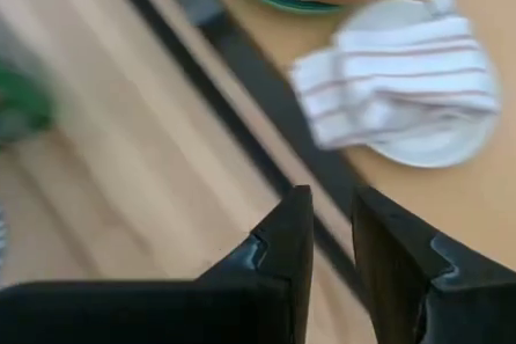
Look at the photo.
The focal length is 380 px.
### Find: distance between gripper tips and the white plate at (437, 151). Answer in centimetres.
approximately 39.1 cm

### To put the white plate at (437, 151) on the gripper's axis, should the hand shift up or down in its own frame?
down

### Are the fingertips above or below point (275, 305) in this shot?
above

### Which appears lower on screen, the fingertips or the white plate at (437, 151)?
the fingertips

